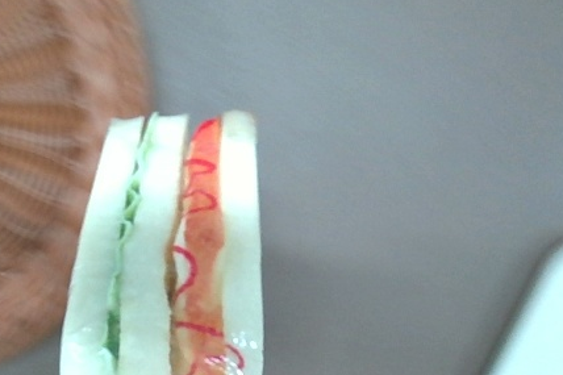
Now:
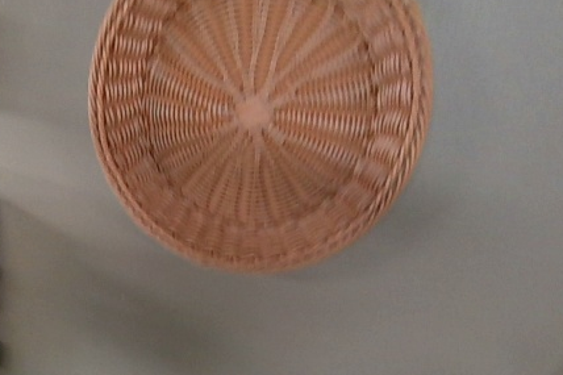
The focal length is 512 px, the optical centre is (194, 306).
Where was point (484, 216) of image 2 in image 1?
[269, 275]
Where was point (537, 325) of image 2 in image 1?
out of view
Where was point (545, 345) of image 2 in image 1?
out of view
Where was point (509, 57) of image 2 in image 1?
[265, 39]
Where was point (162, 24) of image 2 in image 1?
out of view
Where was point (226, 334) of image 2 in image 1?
out of view
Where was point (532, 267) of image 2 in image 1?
[344, 347]
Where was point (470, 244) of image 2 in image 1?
hidden
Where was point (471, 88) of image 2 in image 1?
[221, 85]
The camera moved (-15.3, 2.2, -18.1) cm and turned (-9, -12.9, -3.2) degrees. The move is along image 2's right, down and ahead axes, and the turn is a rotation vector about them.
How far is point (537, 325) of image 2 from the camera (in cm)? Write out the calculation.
Match in image 1: out of view, so can't triangulate
Depth by eye ~ 50.8 cm
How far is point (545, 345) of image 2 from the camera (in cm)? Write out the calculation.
Match in image 1: out of view, so can't triangulate
Depth by eye ~ 51.4 cm
